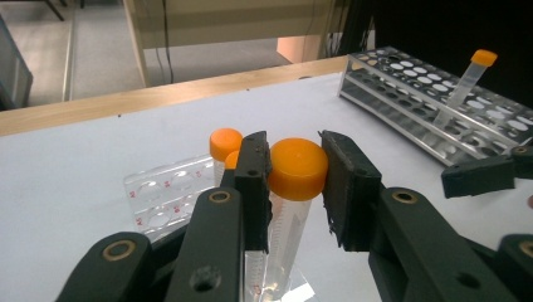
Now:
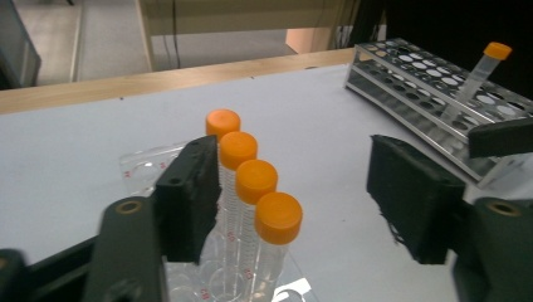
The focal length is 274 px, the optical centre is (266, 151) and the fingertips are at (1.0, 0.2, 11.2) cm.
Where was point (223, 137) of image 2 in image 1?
[227, 156]
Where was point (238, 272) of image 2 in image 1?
[247, 286]
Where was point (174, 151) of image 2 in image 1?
[176, 170]
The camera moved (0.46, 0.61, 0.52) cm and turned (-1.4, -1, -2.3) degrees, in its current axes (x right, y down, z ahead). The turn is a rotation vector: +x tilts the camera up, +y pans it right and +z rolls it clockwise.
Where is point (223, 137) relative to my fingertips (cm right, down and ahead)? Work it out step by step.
Same point in image 1: (227, 156)
Lens distortion: small
With the camera's turn undone = (227, 156) rotated by (1.4, 1, 2.3) degrees = (232, 148)
Parallax in y = 148 − 137 = 11 px
Pixels from centre = 148 − 151 = -3 px
Depth = (focal length × move down − pixels from centre × move ahead) / parallax = (274 × 0.61 − (-3) × 0.52) / 11 = (167.14 − (-1.56)) / 11 = 168.7 / 11 = 15.3 cm
Right of the camera = (x − centre x) × depth / focal length = (223 − 266) × 15.3 / 274 = -2.4 cm
Down from the camera = (y − centre y) × depth / focal length = (137 − 151) × 15.3 / 274 = -0.8 cm
From the fingertips = (right, down, depth) − fingertips = (-2.4, -0.8, 15.3) − (1.0, 0.2, 11.2) = (-3.4, -1.0, 4.1) cm
Is that point where the fingertips would close? no
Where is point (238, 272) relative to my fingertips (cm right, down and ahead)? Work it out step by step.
Same point in image 1: (247, 286)
Lens distortion: small
With the camera's turn undone = (247, 286) rotated by (1.4, 1, 2.3) degrees = (247, 277)
Parallax in x = 247 − 238 = 9 px, too small to triangulate
Depth ≈ 14.9 cm
Right of the camera = (x − centre x) × depth / focal length = (238 − 266) × 14.9 / 274 = -1.5 cm
Down from the camera = (y − centre y) × depth / focal length = (272 − 151) × 14.9 / 274 = 6.6 cm
From the fingertips = (right, down, depth) − fingertips = (-1.5, 6.6, 14.9) − (1.0, 0.2, 11.2) = (-2.5, 6.4, 3.7) cm
Is that point where the fingertips would close? no
